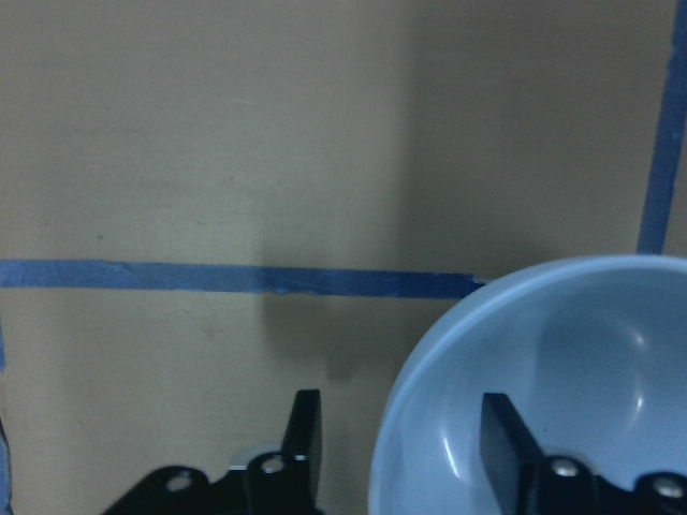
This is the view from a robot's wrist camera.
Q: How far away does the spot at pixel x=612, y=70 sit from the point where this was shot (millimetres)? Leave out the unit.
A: 172
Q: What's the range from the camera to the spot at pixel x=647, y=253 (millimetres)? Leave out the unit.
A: 187
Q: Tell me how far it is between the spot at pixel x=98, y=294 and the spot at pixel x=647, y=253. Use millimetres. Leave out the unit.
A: 204
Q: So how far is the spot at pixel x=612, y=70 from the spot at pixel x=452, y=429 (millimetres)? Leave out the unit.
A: 141
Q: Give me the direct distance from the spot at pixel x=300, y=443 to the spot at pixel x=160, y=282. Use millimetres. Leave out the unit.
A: 88
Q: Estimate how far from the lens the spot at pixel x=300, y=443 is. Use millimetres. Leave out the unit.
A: 125
